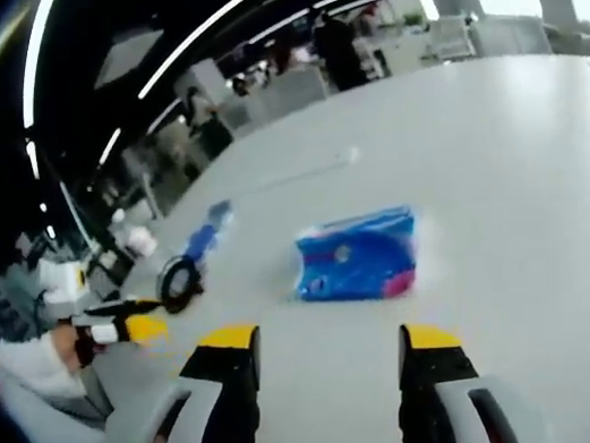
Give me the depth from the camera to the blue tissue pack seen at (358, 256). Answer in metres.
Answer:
~0.238 metres.
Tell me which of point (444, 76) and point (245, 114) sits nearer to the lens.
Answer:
Point (444, 76).
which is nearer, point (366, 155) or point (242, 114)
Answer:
Point (366, 155).
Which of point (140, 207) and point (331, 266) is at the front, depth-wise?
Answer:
Point (331, 266).
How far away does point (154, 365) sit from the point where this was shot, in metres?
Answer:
~0.290 metres.
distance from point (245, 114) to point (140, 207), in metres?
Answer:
~1.516 metres.
